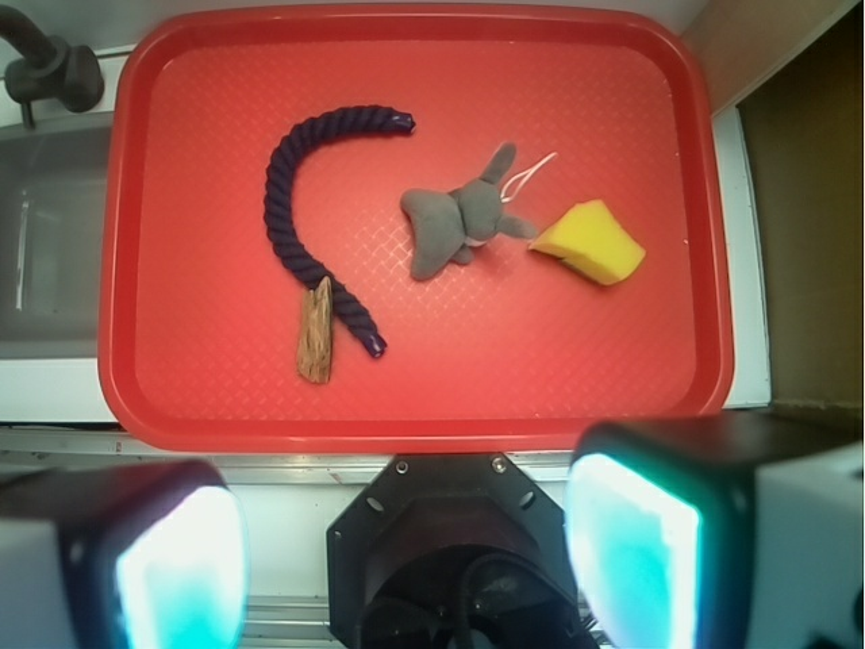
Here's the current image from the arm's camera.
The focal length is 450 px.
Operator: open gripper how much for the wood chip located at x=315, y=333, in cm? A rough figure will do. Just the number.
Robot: 2
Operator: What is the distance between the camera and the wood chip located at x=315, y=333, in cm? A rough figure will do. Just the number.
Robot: 27
